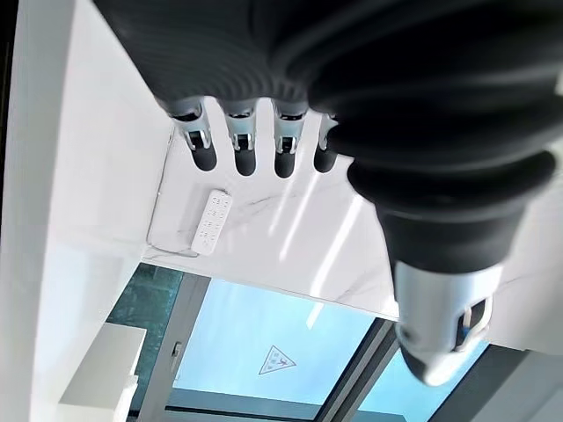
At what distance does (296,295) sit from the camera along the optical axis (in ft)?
3.049

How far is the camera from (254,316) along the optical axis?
56.61 inches

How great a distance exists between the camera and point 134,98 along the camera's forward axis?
0.389 meters

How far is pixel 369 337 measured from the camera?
1.590 m

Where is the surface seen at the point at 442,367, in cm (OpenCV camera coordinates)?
(5.7, 5.2, 10.1)

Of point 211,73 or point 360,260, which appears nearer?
point 211,73

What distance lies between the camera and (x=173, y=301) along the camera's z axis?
132.4 centimetres

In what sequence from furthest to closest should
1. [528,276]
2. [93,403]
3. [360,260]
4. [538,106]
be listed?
[528,276], [360,260], [93,403], [538,106]

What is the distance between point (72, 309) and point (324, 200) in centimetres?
63.3

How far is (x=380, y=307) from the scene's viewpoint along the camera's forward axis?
1.005 meters

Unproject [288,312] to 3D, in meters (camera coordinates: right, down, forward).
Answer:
(0.000, 0.457, 1.467)

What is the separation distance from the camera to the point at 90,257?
0.423 metres

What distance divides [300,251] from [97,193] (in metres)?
0.603

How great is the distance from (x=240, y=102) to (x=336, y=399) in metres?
2.039

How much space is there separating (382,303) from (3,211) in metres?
1.010

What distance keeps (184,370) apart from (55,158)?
1583mm

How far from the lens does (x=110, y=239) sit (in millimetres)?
495

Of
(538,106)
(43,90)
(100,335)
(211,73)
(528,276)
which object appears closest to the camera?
(538,106)

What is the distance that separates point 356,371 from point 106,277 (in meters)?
1.562

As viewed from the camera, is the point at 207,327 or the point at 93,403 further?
the point at 207,327

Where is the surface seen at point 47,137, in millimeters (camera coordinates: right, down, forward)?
(-196, -73, 223)

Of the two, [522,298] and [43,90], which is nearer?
[43,90]

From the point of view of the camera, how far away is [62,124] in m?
0.233
